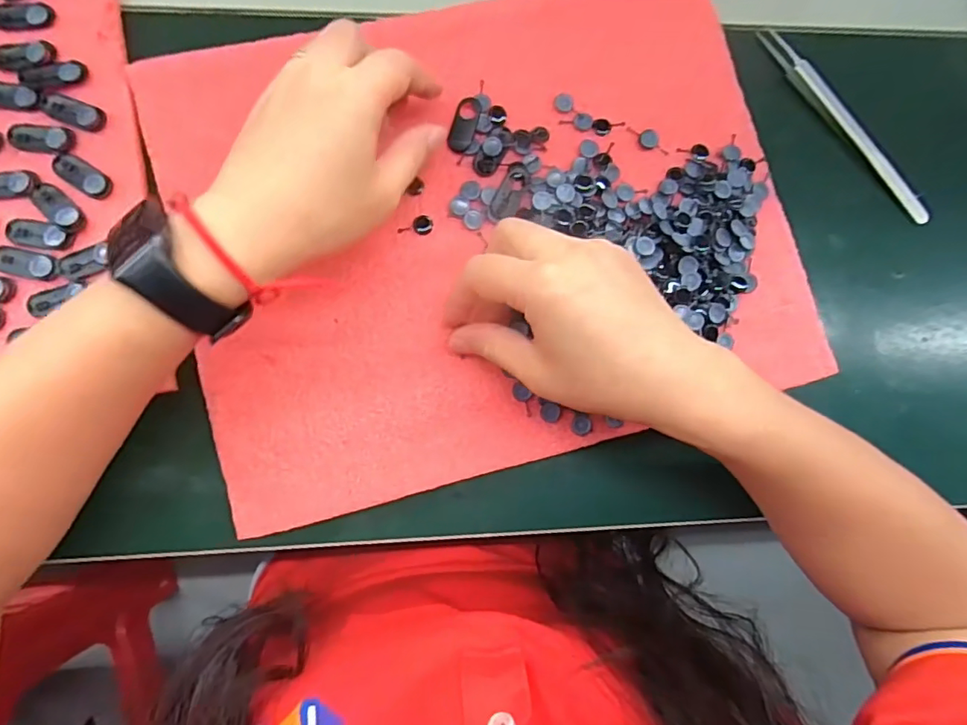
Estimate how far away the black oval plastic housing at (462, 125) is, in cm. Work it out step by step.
Edges: (471, 97), (456, 153)
Real size parallel to the image plane ≈ 3.3 cm
Size in the image = √((471 - 456)² + (153 - 97)²) = 58 px
Focal length ≈ 540 px
Depth = focal length · real size / size in the image = 540 · 3.3 / 58 = 30.7 cm
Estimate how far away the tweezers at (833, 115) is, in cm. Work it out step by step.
Edges: (760, 29), (929, 219)
Real size parallel to the image plane ≈ 15.8 cm
Size in the image = √((929 - 760)² + (219 - 29)²) = 254 px
Depth = focal length · real size / size in the image = 540 · 15.8 / 254 = 33.6 cm
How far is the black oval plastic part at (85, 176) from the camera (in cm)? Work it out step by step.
Edges: (54, 158), (109, 194)
Real size parallel to the image plane ≈ 3.4 cm
Size in the image = √((109 - 54)² + (194 - 158)²) = 66 px
Depth = focal length · real size / size in the image = 540 · 3.4 / 66 = 27.8 cm
